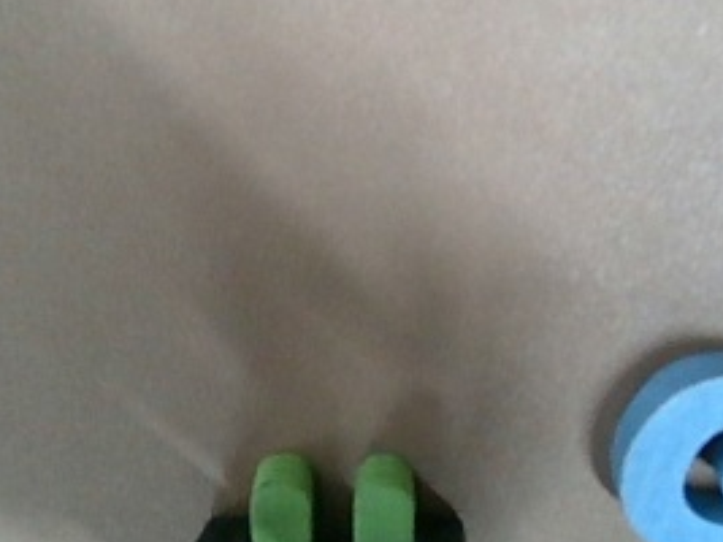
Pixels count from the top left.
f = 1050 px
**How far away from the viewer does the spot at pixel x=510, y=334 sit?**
~14 centimeters

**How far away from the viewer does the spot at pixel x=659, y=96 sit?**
~13 centimeters

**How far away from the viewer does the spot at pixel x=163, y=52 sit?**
~13 centimeters

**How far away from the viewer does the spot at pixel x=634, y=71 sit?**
~13 centimeters

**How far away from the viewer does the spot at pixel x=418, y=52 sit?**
~13 centimeters

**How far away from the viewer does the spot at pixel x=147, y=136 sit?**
~13 centimeters

